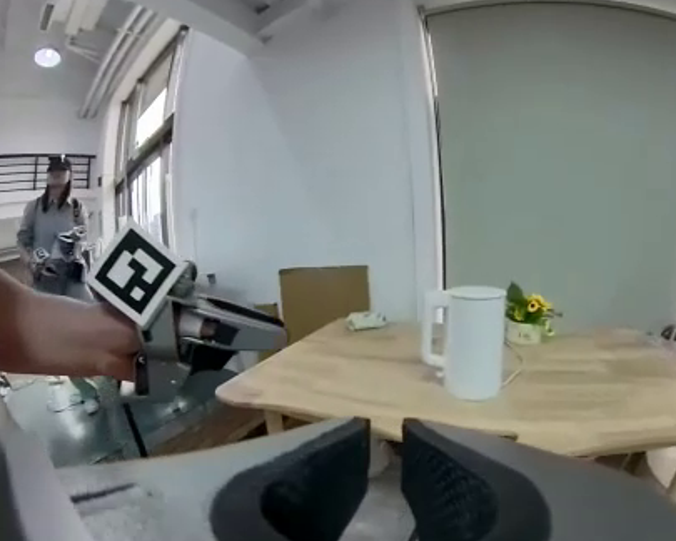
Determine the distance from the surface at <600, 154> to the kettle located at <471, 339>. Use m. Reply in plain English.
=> That's roughly 1.266 meters.
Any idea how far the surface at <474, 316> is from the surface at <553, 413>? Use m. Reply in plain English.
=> 0.275 meters
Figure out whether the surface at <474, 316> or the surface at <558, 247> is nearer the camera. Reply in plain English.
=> Pretty sure it's the surface at <474, 316>.
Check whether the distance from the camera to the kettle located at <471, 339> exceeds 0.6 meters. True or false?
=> False
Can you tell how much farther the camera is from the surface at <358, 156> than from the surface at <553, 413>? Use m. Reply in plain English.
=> Looks like 0.949 meters.
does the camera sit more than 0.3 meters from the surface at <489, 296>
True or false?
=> True
